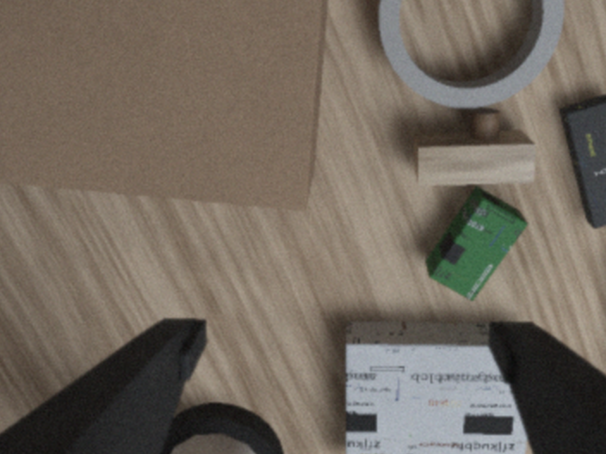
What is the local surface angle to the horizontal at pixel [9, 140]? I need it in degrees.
0 deg
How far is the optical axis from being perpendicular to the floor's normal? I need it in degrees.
68 deg
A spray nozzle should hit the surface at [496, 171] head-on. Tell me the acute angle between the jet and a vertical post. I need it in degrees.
0 deg
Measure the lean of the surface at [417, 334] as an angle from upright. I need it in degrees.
0 deg
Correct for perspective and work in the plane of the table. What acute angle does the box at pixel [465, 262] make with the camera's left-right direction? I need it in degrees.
61 deg
